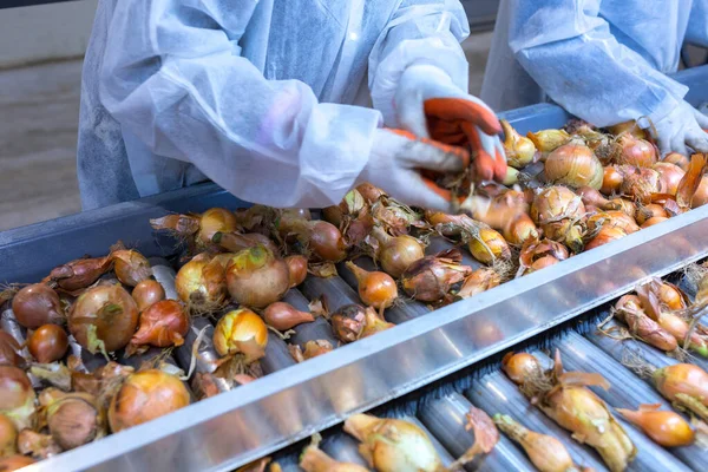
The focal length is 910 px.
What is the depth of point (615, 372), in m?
0.995
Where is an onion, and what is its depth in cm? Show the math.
Position in the image: (146, 399)
Edges: (109, 415), (183, 384)
Size in the image = √((183 - 109)² + (415 - 384)²) = 80 px
Actual size ≈ 7.8 cm
Distance = focal length · actual size / size in the image = 910 · 7.8 / 80 = 88.7 cm
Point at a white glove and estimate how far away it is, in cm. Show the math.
Position in the image: (450, 117)
Edges: (401, 78), (505, 162)
Size in the image = √((505 - 401)² + (162 - 78)²) = 134 px
Actual size ≈ 14.4 cm
Distance = focal length · actual size / size in the image = 910 · 14.4 / 134 = 97.8 cm
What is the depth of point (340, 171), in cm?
95.1
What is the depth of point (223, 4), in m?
1.023
